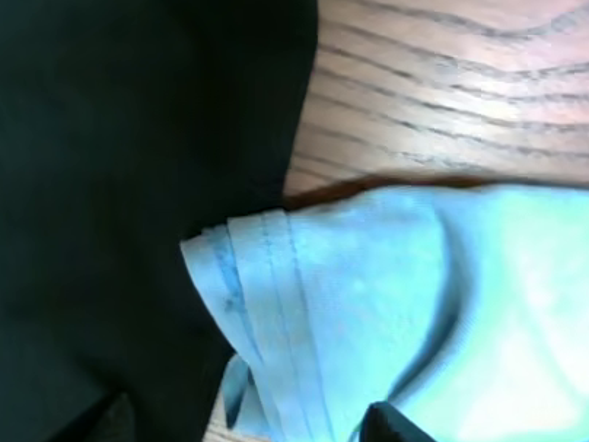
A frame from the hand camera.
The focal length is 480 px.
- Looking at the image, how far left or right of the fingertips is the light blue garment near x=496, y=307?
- Around 0.073 m right.
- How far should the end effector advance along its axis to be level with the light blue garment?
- Looks like 0.046 m.
